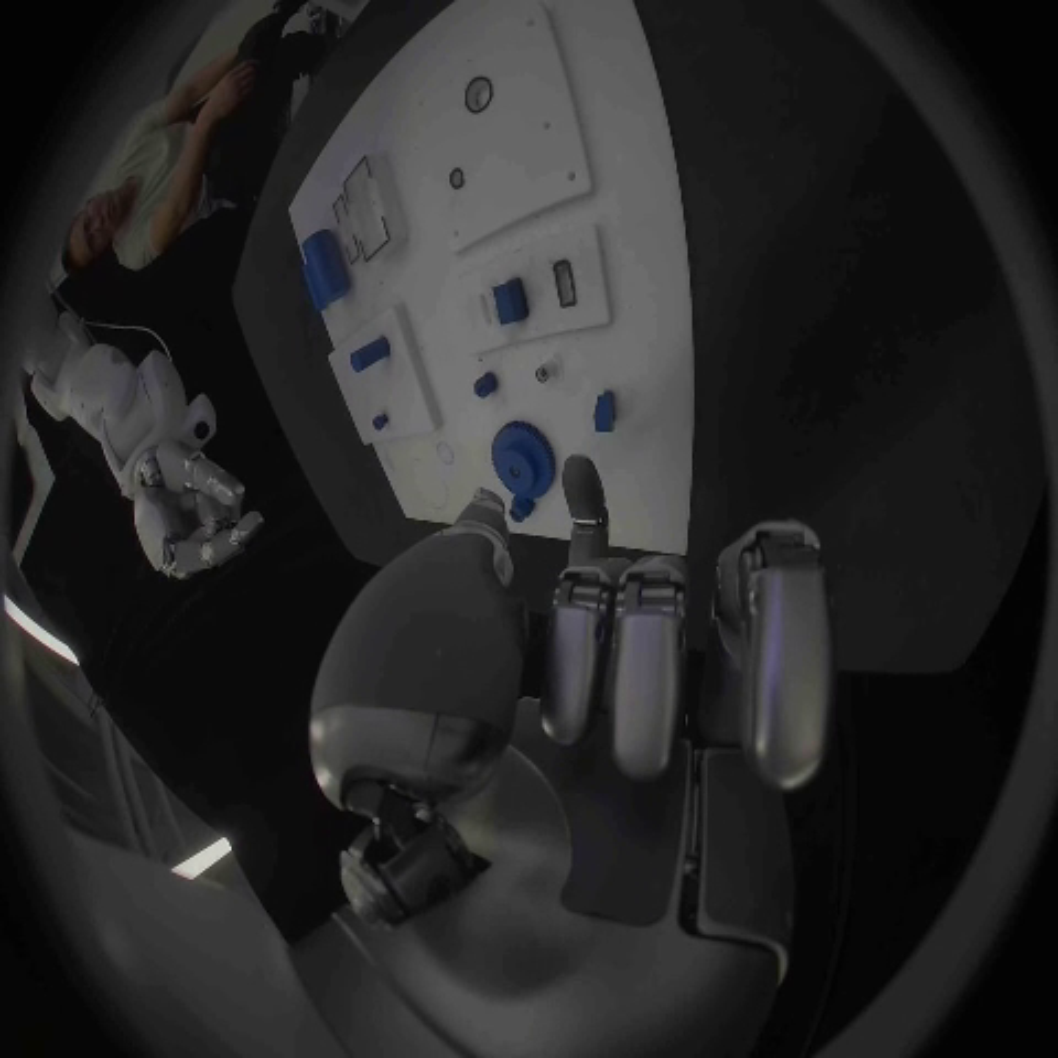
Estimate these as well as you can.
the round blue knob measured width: 5.2 centimeters
